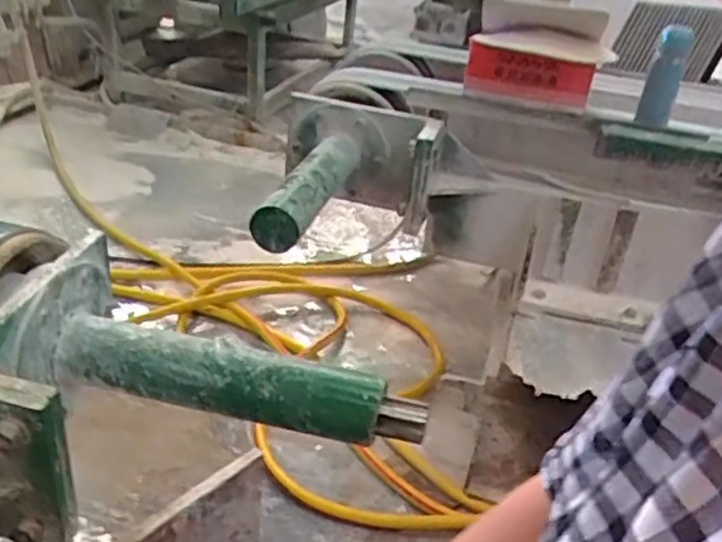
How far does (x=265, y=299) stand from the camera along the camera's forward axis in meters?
2.131

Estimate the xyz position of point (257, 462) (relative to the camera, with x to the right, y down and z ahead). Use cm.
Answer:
(-15.7, 29.3, 110.0)

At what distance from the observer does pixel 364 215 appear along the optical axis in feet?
9.043

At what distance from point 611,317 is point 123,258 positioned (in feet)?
4.494

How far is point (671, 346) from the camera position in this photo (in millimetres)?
256

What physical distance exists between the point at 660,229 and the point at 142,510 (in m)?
1.248

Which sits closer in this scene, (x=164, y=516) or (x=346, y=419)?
(x=346, y=419)

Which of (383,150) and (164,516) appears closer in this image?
(164,516)

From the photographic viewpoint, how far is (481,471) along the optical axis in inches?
61.34

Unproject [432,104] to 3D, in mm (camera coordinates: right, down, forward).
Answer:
(161, -375, 1623)

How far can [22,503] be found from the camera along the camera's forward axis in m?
0.746

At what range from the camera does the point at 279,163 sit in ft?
9.586

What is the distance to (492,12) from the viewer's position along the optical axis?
59.44 inches

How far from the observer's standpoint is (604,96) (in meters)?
1.479

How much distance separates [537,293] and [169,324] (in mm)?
1028

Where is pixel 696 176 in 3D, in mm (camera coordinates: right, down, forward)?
(669, -189, 1441)

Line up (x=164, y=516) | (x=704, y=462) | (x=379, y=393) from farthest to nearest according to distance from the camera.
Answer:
(x=164, y=516) > (x=379, y=393) > (x=704, y=462)

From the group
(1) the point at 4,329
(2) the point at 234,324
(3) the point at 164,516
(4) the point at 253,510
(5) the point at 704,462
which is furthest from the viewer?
(2) the point at 234,324

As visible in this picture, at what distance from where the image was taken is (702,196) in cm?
146.8

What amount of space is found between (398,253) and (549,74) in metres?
1.282

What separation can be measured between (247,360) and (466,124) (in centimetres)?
78.2

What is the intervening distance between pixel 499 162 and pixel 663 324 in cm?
126.4

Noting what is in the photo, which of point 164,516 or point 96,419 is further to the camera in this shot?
point 96,419
